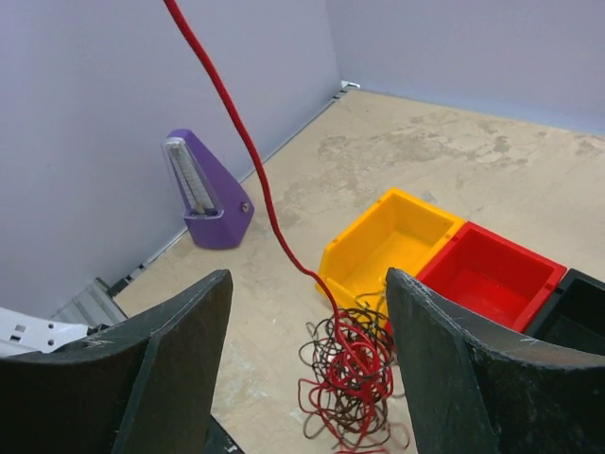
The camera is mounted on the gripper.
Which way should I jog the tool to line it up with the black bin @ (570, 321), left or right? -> right
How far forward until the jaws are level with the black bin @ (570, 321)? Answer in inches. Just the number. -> 4.5
